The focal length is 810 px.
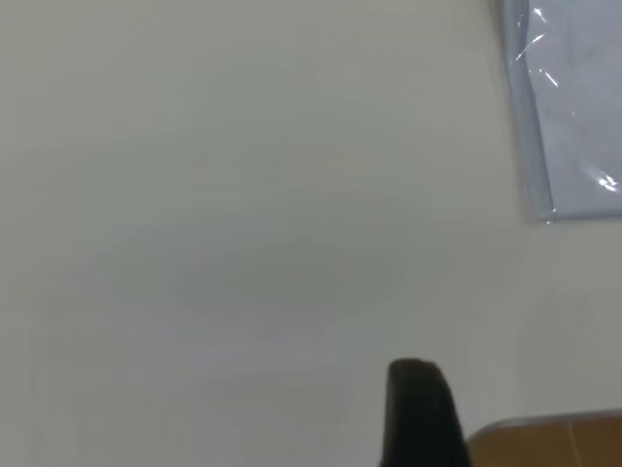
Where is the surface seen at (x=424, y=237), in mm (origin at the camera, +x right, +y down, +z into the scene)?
(72, 3, 521)

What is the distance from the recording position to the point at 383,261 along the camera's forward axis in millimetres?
514

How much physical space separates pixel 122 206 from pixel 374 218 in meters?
0.164

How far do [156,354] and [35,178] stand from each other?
0.150m

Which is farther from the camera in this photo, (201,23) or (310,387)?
(201,23)

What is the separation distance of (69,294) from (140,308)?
0.045m

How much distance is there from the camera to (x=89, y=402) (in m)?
0.474

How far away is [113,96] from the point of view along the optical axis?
0.564m

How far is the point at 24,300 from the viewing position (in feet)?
1.641

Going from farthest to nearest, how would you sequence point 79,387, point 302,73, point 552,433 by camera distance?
point 552,433 → point 302,73 → point 79,387

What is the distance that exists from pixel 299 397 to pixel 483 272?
0.455 feet

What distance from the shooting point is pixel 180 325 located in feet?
1.623

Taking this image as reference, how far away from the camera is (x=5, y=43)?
1.910ft

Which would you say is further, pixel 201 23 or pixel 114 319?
pixel 201 23

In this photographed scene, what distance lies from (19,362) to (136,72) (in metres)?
0.217

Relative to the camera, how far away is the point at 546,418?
1.556 ft

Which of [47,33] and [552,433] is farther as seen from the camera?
[552,433]

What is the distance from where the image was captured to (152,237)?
51.9cm

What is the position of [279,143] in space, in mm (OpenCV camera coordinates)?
(-21, -61, 549)

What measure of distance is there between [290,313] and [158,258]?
3.59 inches

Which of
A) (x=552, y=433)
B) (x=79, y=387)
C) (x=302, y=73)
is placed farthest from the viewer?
(x=552, y=433)

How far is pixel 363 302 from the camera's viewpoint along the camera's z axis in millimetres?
502

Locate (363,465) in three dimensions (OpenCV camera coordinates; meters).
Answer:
(0.029, 0.130, 0.460)
